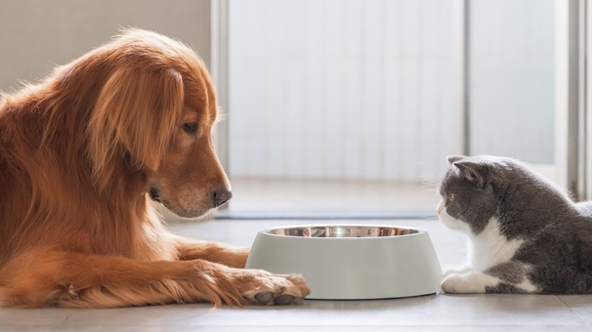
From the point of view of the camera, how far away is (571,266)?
6.87 feet

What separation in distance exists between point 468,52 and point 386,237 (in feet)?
10.7

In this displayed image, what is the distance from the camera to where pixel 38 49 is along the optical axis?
13.2 feet

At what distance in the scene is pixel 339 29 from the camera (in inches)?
245

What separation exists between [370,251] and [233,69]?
4558 millimetres

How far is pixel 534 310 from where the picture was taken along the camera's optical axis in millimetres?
1904

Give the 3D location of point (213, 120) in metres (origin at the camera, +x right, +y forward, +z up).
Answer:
(-0.20, 2.22, 0.11)

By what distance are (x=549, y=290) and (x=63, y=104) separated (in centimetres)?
121

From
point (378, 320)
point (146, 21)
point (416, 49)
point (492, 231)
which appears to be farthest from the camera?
point (416, 49)

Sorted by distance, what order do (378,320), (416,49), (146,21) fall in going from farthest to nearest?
(416,49)
(146,21)
(378,320)

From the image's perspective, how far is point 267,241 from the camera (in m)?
2.09

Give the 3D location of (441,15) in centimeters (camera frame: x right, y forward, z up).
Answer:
(96, 601, 100)

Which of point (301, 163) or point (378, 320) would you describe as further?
point (301, 163)

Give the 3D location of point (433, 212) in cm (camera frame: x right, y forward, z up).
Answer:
(62, 414, -21)

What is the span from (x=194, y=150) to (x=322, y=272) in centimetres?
42

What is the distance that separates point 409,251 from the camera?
6.72 ft

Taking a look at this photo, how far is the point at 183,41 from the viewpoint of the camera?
3998 millimetres

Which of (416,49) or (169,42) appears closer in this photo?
(169,42)

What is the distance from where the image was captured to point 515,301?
2005 mm

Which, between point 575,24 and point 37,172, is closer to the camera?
point 37,172

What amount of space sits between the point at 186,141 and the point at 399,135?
13.5ft

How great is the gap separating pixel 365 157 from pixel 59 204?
425 cm

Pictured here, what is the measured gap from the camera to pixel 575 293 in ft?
6.90
